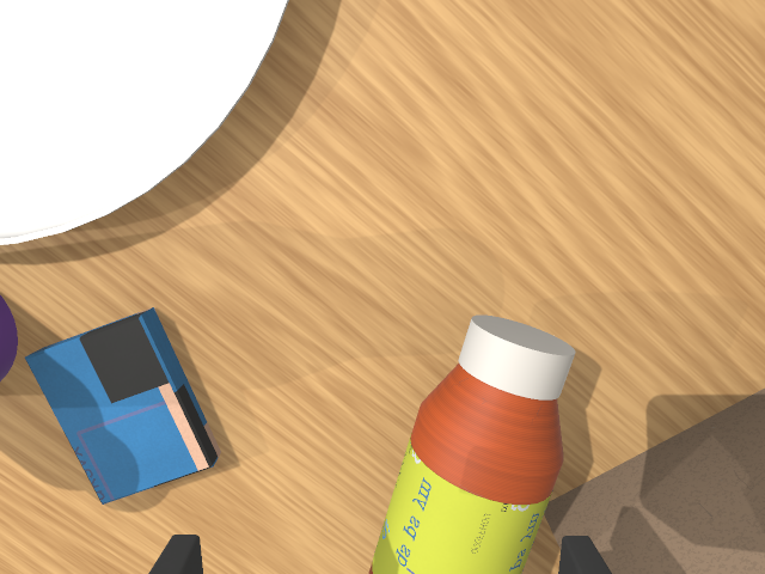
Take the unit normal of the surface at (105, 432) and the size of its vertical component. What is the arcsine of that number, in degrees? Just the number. 90
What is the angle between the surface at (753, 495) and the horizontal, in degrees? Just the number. 90
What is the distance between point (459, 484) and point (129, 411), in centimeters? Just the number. 10
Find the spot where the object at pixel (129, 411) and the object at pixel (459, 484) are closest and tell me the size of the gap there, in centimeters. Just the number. 6
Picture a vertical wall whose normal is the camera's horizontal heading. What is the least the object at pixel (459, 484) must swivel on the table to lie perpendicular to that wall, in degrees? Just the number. 16
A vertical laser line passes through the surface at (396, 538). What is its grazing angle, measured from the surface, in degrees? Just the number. 27
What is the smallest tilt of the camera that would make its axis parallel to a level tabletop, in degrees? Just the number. 78
